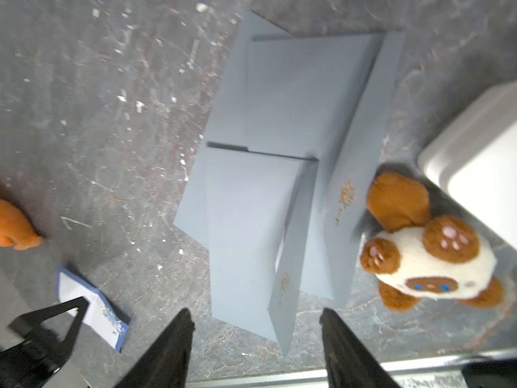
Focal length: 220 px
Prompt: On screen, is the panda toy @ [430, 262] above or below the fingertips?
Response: above

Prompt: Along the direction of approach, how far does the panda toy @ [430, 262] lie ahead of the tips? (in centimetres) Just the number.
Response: 5.3

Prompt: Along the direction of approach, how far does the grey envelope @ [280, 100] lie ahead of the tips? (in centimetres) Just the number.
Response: 13.4

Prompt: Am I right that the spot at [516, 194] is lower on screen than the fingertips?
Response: no

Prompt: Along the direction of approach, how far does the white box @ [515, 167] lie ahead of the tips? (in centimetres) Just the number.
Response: 4.5

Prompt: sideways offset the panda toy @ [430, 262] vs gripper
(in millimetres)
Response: 117 right

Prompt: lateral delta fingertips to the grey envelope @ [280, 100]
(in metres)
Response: 0.015 right

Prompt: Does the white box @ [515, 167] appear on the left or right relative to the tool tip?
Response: right

